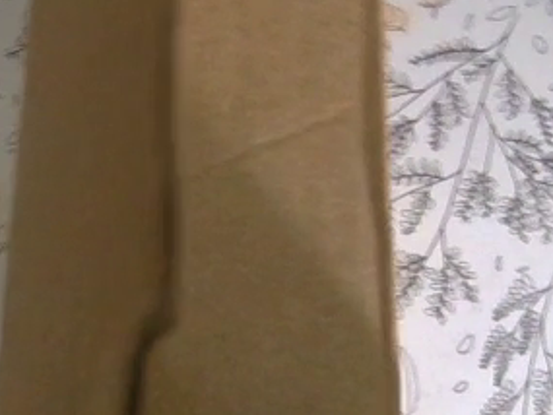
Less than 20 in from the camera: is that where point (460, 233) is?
Yes
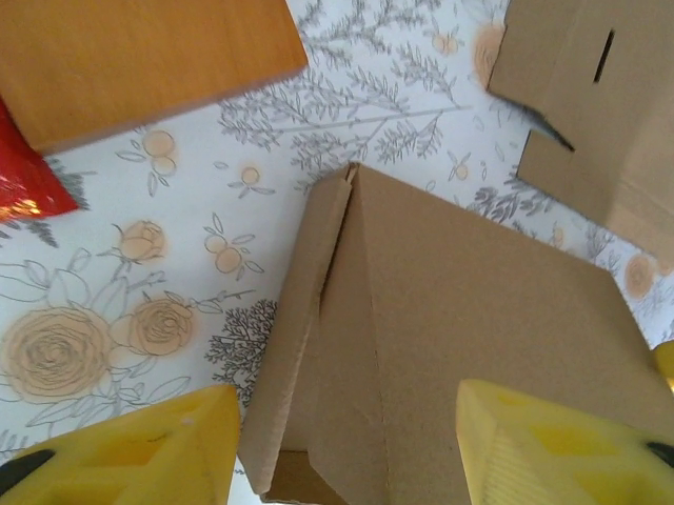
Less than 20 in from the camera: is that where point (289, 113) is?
Yes
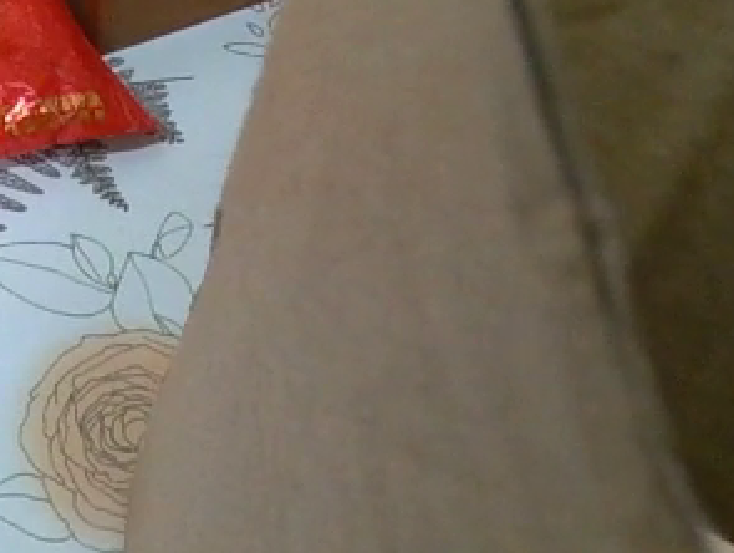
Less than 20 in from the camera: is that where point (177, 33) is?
Yes
